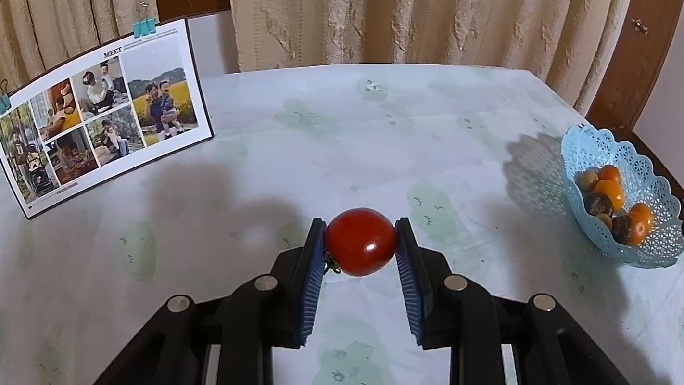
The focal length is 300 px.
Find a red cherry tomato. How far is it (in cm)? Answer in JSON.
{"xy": [359, 238], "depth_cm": 10.8}
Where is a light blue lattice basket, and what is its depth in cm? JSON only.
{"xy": [586, 147], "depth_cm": 31.0}
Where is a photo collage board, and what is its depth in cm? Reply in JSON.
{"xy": [121, 106], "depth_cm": 23.9}
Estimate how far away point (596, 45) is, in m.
0.731
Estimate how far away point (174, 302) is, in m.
0.065
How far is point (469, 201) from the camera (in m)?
0.276
